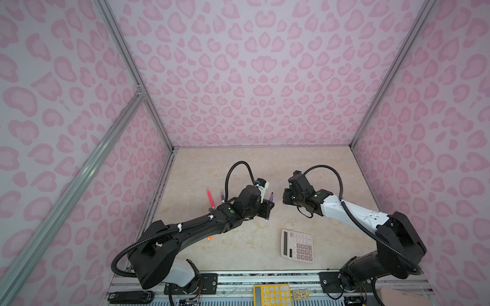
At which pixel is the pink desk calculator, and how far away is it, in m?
(296, 245), 0.823 m
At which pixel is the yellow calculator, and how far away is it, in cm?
(273, 293), 71.5 cm
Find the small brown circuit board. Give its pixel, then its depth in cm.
(297, 294), 71.5 cm
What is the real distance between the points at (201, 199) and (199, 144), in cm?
41.4
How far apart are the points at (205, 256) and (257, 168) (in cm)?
53.2
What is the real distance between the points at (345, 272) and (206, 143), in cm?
99.8
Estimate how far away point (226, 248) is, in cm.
83.8
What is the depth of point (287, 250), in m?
0.804
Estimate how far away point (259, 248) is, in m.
0.840
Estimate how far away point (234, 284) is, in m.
0.758
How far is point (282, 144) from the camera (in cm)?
125.9
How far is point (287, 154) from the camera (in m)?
1.198
